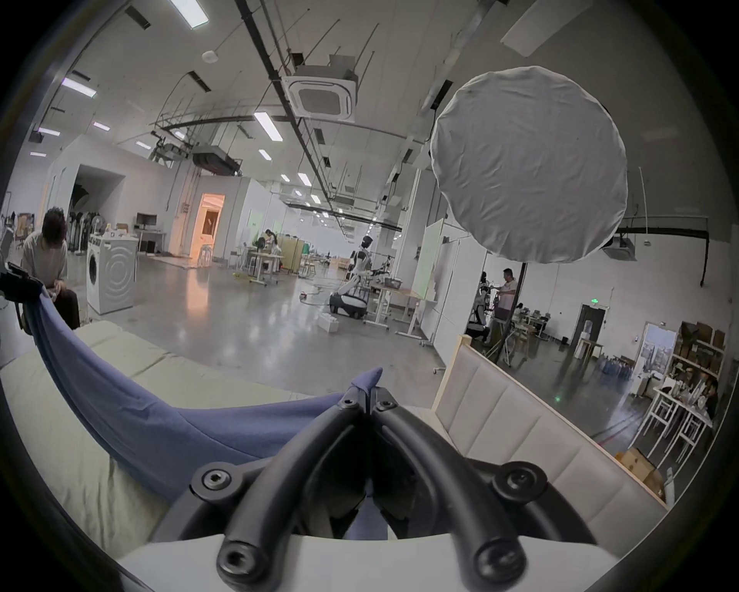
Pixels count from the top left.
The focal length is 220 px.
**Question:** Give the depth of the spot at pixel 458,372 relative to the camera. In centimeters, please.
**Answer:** about 82 centimeters

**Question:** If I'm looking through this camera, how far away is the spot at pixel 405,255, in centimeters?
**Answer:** about 563 centimeters

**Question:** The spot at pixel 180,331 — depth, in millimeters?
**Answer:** about 1771 millimeters

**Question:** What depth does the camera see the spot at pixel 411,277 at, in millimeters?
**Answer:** about 5653 millimeters

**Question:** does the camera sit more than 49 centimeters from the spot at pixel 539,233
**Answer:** yes

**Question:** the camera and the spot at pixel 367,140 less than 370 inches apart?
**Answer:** yes

